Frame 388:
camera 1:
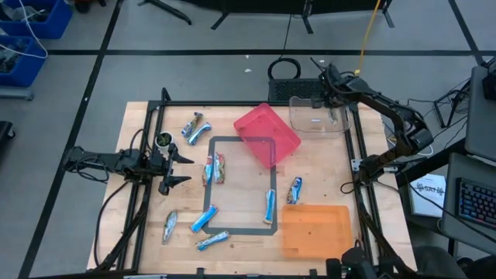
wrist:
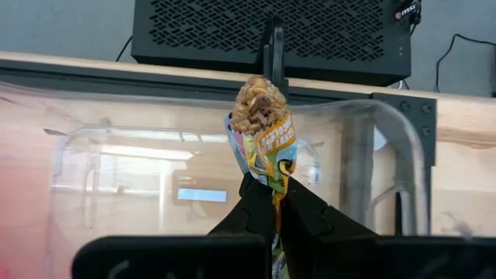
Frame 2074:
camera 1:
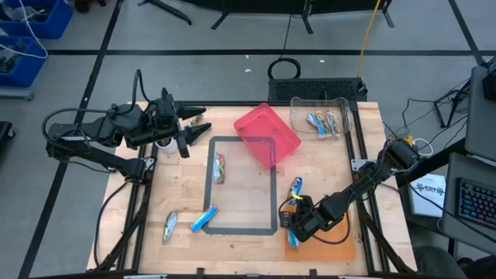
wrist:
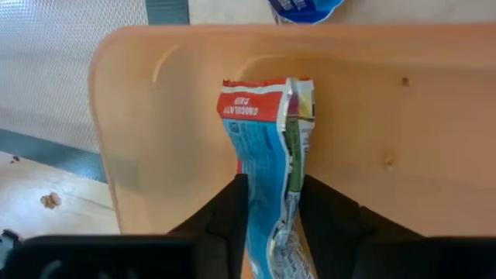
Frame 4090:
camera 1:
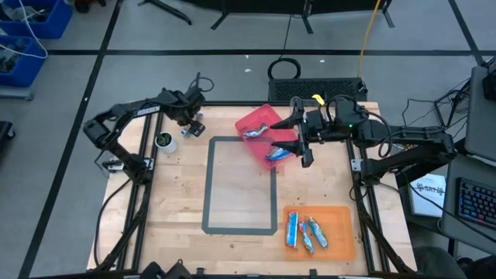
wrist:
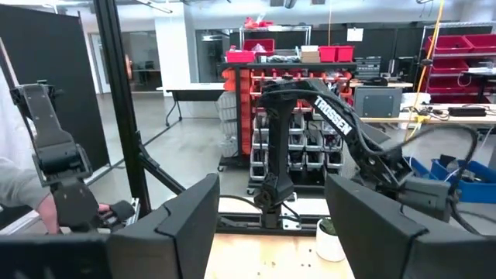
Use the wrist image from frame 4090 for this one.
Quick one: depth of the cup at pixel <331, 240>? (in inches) 22.8
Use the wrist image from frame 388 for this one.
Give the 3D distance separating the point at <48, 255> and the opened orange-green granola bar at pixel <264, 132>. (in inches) 8.8
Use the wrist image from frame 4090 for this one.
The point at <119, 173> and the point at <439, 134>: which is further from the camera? point at <439, 134>
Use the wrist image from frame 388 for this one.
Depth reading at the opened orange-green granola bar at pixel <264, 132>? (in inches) 3.5
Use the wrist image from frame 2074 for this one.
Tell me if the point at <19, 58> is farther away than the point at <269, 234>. Yep
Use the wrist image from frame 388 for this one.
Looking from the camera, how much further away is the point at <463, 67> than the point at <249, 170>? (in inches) 45.2
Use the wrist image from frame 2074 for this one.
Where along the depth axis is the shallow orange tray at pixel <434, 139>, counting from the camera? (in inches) 3.7
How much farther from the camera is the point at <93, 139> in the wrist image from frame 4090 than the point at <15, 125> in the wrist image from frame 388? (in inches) 103.4
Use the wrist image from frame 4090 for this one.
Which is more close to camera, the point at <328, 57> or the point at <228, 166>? point at <328, 57>
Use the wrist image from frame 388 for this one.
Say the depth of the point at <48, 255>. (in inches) 7.9
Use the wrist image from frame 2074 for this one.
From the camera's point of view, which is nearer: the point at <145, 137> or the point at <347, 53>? point at <347, 53>
